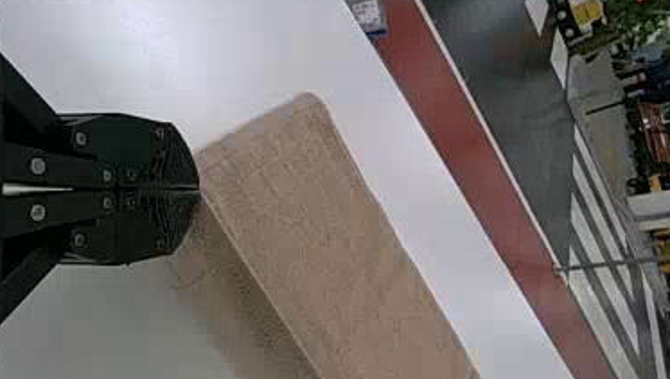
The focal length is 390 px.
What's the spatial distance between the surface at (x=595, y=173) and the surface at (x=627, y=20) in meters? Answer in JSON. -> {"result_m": 3.52}
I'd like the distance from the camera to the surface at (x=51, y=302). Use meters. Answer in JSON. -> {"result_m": 0.22}
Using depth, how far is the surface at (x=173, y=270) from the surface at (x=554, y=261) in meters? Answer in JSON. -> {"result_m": 3.87}
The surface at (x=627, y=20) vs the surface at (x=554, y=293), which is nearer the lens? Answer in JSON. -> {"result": "surface at (x=554, y=293)"}
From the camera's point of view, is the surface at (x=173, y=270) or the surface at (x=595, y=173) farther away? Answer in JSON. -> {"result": "surface at (x=595, y=173)"}
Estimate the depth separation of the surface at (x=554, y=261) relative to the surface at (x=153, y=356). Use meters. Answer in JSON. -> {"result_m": 3.24}
